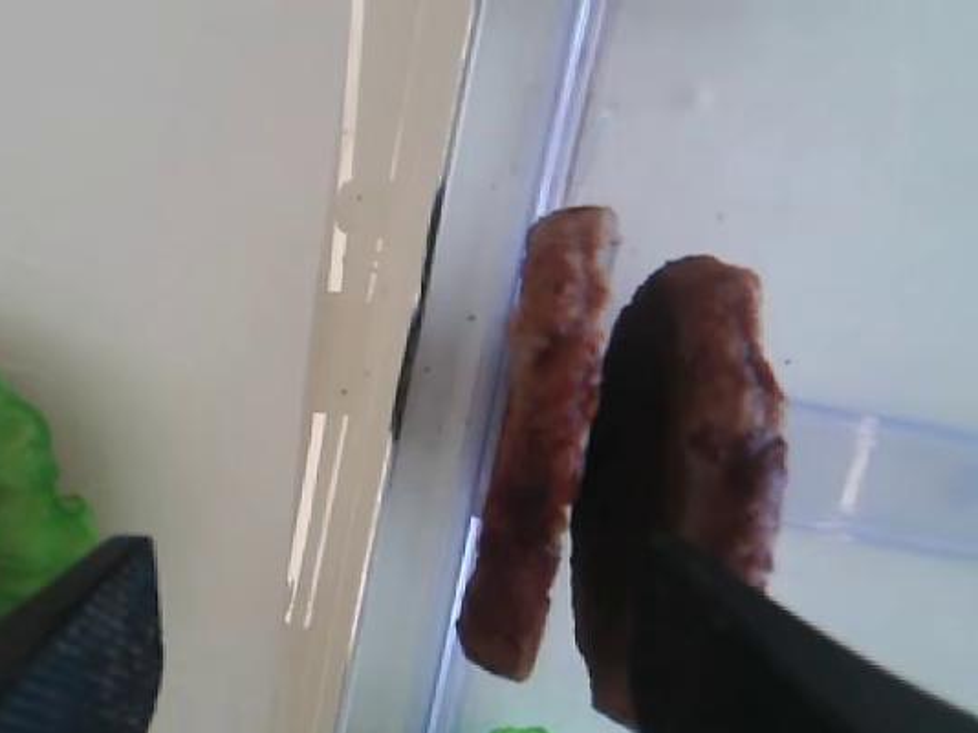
- What distance along the pointing axis separates the jaws from the meat patty at 557,338 in inches? Roughly is fine. Number only.
= 1
- Give me the side offset to the meat patty at 557,338, measured from the fingertips. (in inches) Roughly is fine.
= right 1
